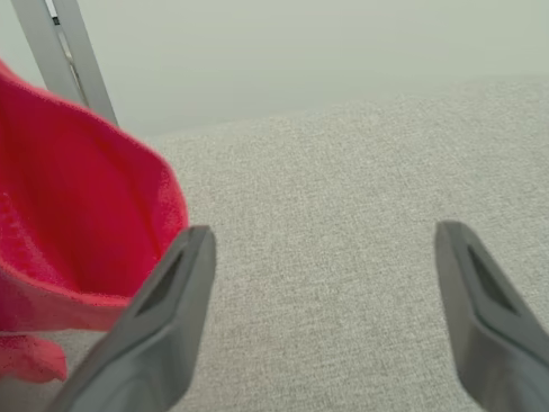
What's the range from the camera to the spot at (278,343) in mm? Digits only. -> 254
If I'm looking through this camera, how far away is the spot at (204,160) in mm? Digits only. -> 425
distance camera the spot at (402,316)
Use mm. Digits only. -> 257
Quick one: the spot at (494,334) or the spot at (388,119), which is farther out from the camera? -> spot at (388,119)
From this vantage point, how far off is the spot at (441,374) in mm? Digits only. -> 229
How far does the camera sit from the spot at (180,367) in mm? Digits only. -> 87
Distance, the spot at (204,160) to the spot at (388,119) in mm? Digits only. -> 152
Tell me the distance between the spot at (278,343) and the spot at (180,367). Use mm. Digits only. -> 172
